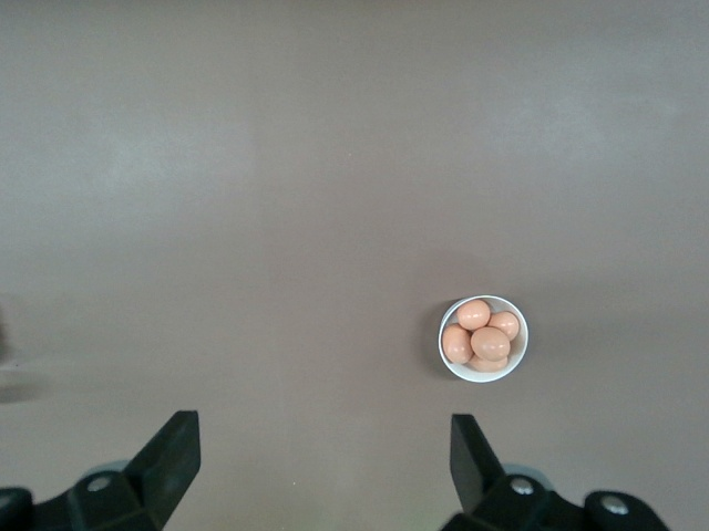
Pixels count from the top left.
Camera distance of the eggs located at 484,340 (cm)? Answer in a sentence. The eggs located at 484,340 appears at a camera distance of 54.7 cm.
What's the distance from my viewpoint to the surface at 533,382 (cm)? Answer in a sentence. The surface at 533,382 lies at roughly 61.8 cm from the camera.
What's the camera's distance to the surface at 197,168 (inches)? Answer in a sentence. From the viewpoint of this photo, the surface at 197,168 is 22.1 in away.
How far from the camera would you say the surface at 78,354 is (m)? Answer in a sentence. The surface at 78,354 sits 0.596 m from the camera.
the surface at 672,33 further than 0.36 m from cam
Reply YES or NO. YES
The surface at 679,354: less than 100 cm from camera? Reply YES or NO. YES
